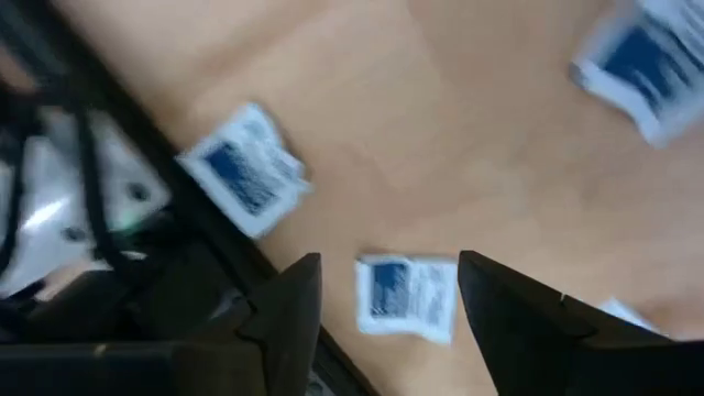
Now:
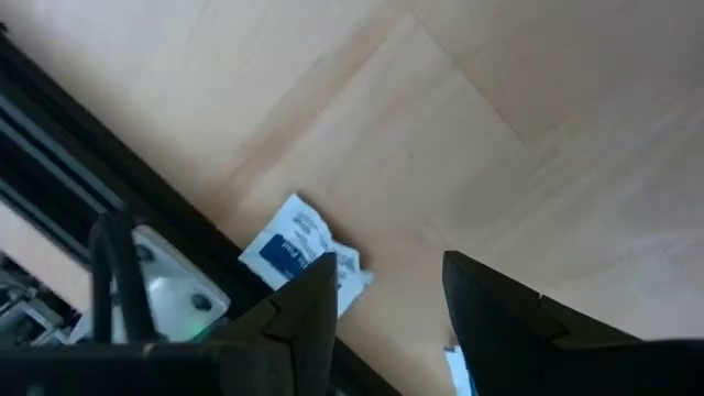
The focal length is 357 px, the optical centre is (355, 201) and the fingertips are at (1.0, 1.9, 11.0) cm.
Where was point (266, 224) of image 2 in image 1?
[215, 129]
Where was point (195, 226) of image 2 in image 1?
[140, 119]
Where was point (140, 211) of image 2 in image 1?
[87, 91]
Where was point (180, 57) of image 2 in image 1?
out of view
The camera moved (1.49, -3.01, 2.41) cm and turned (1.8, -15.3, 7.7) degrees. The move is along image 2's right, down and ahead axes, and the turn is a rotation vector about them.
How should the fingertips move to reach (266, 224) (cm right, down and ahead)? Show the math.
Same point in image 1: (215, 129)
Lens distortion: small
Without the rotation = (215, 129) rotated by (-1.8, 15.3, -7.7) degrees = (310, 157)
Shift in y = 157 - 224 = -67 px
Pixels from centre = 157 - 201 = -44 px
Depth = (focal length * move down - pixels from centre * move ahead) / shift = (357 * (-3.01) - (-44) * 2.41) / (-67) = (-1074.57 - (-106.04)) / (-67) = -968.53 / (-67) = 14.5 cm
Right of the camera = (x - centre x) * depth / focal length = (266 - 355) * 14.5 / 357 = -3.6 cm
Down from the camera = (y - centre y) * depth / focal length = (224 - 201) * 14.5 / 357 = 0.9 cm
From the fingertips = (right, down, depth) - fingertips = (-3.6, 0.9, 14.5) - (1.0, 1.9, 11.0) = (-4.6, -1.0, 3.5) cm
Is that point where the fingertips would close? no
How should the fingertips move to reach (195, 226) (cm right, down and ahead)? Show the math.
Same point in image 1: (140, 119)
Lens distortion: small
Without the rotation = (140, 119) rotated by (-1.8, 15.3, -7.7) degrees = (248, 159)
Shift in y = 159 - 226 = -67 px
Pixels from centre = 159 - 201 = -42 px
Depth = (focal length * move down - pixels from centre * move ahead) / shift = (357 * (-3.01) - (-42) * 2.41) / (-67) = (-1074.57 - (-101.22)) / (-67) = -973.35 / (-67) = 14.5 cm
Right of the camera = (x - centre x) * depth / focal length = (195 - 355) * 14.5 / 357 = -6.5 cm
Down from the camera = (y - centre y) * depth / focal length = (226 - 201) * 14.5 / 357 = 1.0 cm
From the fingertips = (right, down, depth) - fingertips = (-6.5, 1.0, 14.5) - (1.0, 1.9, 11.0) = (-7.5, -0.9, 3.5) cm
Is that point where the fingertips would close? no
